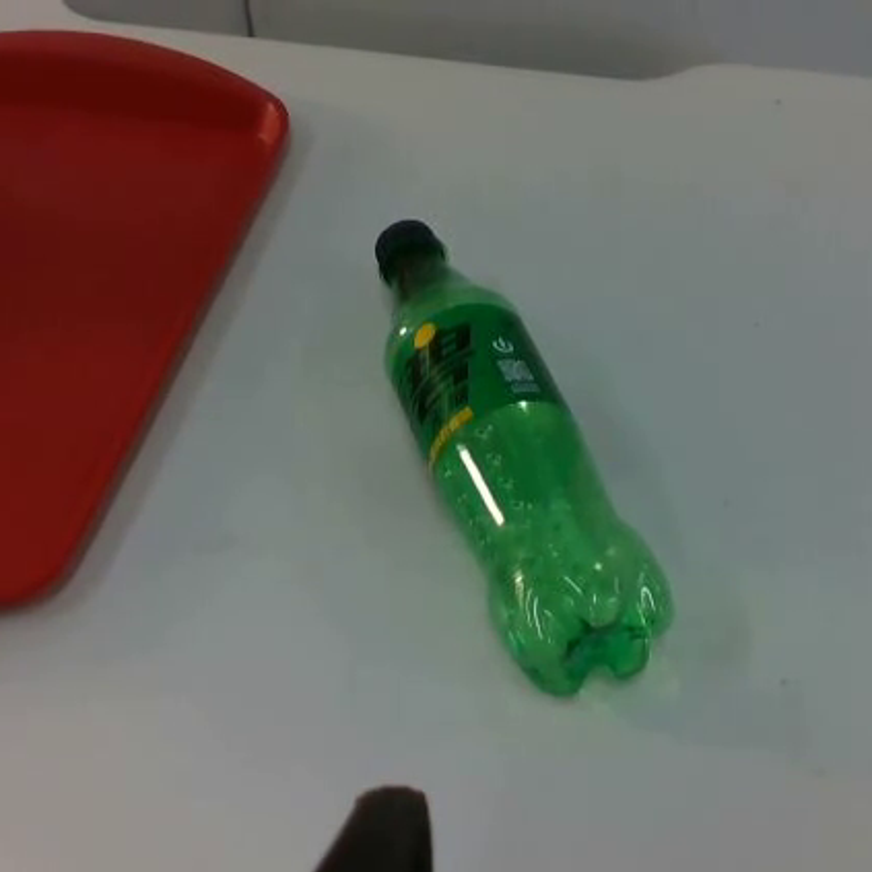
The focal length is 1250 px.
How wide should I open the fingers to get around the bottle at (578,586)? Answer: About 0.057m.
